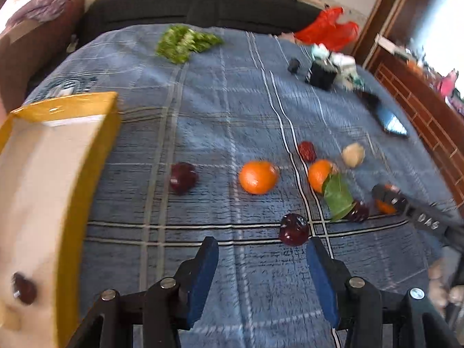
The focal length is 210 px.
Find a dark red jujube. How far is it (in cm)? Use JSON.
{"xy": [293, 229], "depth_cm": 17.5}
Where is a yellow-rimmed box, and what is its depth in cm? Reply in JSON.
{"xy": [92, 168], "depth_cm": 14.8}
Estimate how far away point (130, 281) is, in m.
0.13
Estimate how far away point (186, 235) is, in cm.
16.7
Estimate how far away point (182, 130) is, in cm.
22.8
